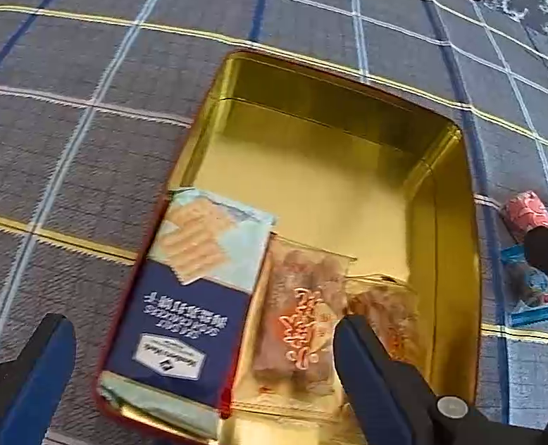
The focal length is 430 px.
Please determine how far apart the gold tin at pixel x=452, y=214 and the spot at pixel x=237, y=210 are. Use cm. A rough figure will do. Use a full sentence.
Going straight from the gold tin at pixel x=452, y=214 to the spot at pixel x=237, y=210 covers 15cm.
Need the closer of the blue cracker pack at pixel x=191, y=313 and the spot at pixel x=531, y=36 to the camera. Use a full sentence.
Out of the blue cracker pack at pixel x=191, y=313 and the spot at pixel x=531, y=36, closest to the camera is the blue cracker pack at pixel x=191, y=313.
Need depth of the gold tin at pixel x=452, y=214 from the camera. Use cm. A rough figure will do. Use a full sentence.
Seen from the camera, the gold tin at pixel x=452, y=214 lies at a depth of 27cm.
what is distance of the spot at pixel x=237, y=210 to the camera
Use cm. A rough figure will do. Use a full sentence.
In camera coordinates, the spot at pixel x=237, y=210 has a depth of 23cm.
What's the distance to the spot at pixel x=87, y=27 from the camera position in cm? A rough figure will do. Use a full sentence.
Along the camera's viewing axis, the spot at pixel x=87, y=27 is 33cm out.
Which is closer to where the photo was taken from, the spot at pixel x=97, y=40 or the spot at pixel x=357, y=391? Use a full sentence.
Looking at the spot at pixel x=97, y=40 and the spot at pixel x=357, y=391, the camera sits closer to the spot at pixel x=357, y=391.
